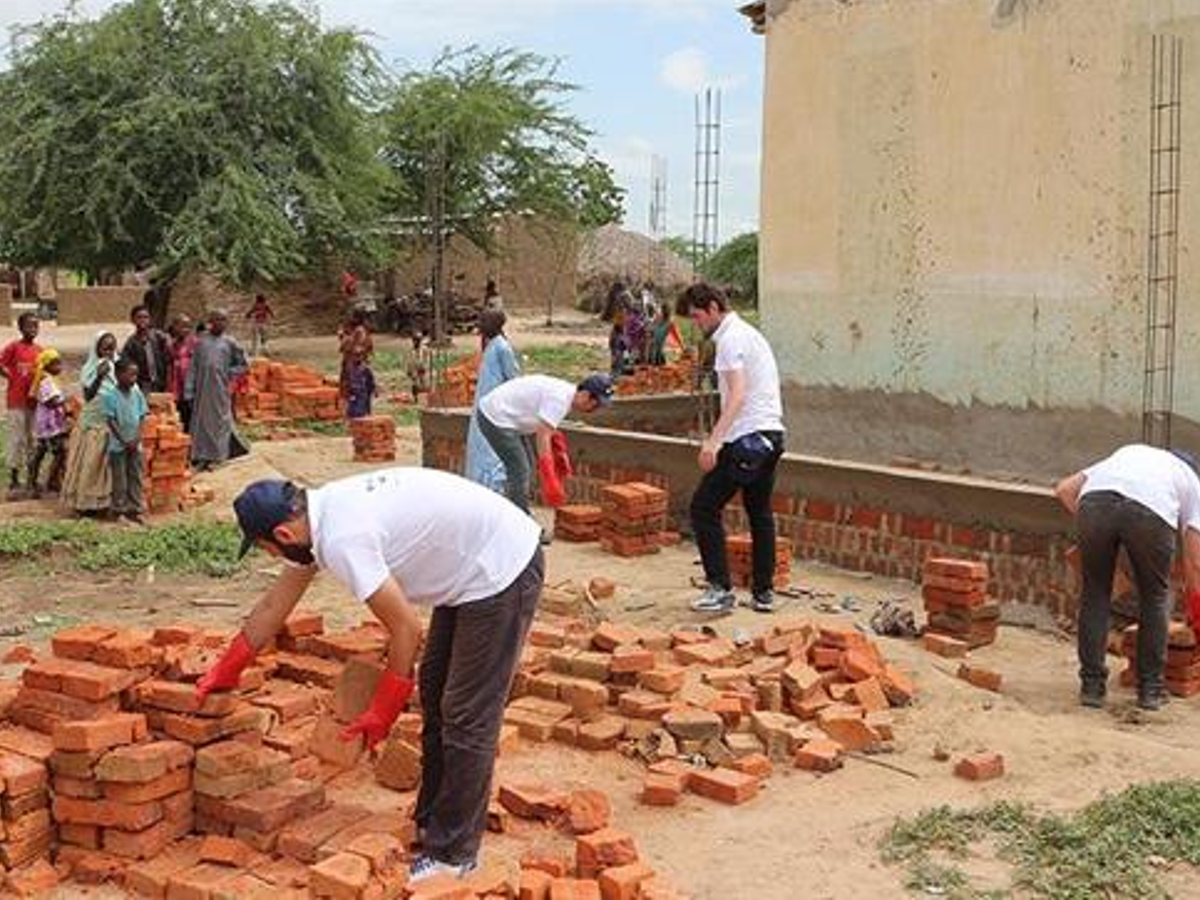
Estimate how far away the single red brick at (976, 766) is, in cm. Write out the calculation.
Edges: (953, 770), (1005, 764)
True size ≈ 19.9 cm
Size in the image = sqrt((1005 - 953)^2 + (770 - 764)^2) = 52 px
Focal length ≈ 1480 px
Distance = focal length * true size / size in the image = 1480 * 19.9 / 52 = 566.4 cm
